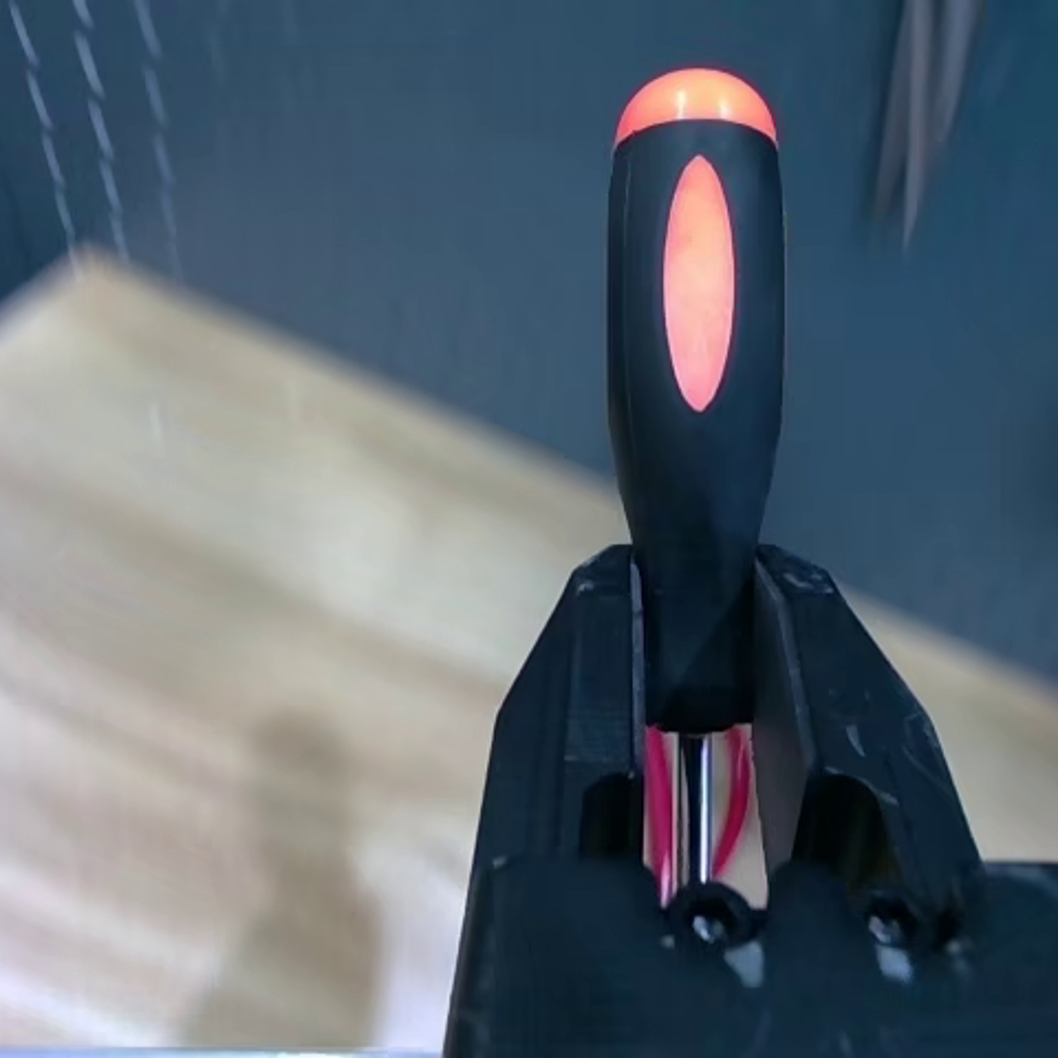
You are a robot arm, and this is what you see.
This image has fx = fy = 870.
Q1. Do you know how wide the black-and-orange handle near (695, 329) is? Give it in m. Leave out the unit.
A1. 0.022

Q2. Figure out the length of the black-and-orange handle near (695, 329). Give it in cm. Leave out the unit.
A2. 8.5

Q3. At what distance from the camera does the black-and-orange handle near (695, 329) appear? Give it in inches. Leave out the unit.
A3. 4.3

